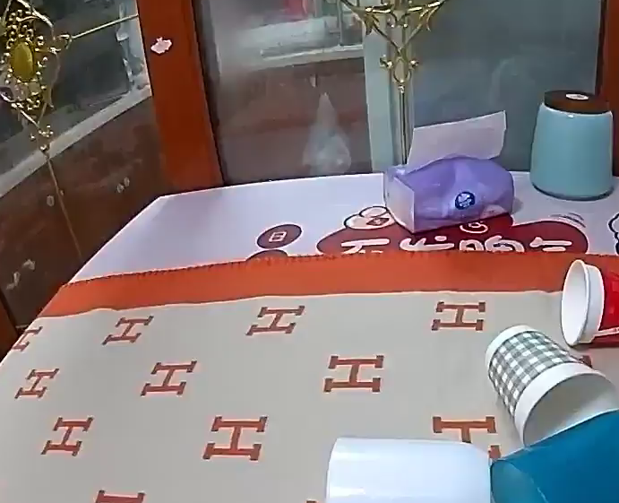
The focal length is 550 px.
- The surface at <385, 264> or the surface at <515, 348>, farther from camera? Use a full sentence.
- In this photo, of the surface at <385, 264> and the surface at <515, 348>, the more distant one is the surface at <385, 264>.
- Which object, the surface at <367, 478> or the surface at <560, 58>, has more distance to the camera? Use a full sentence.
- Ranking the surface at <367, 478> and the surface at <560, 58> by depth, the farther comes out as the surface at <560, 58>.
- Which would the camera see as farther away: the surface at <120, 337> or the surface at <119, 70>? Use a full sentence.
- Of the surface at <120, 337> and the surface at <119, 70>, the camera is farther from the surface at <119, 70>.
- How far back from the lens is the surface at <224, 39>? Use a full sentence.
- Relative to the camera, the surface at <224, 39> sits at a depth of 83.5 cm.
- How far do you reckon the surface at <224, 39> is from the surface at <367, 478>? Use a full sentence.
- The surface at <367, 478> lies at a distance from the surface at <224, 39> of about 74.6 cm.
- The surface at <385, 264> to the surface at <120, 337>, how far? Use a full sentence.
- Going straight from the surface at <385, 264> to the surface at <120, 337> covers 29.5 cm.
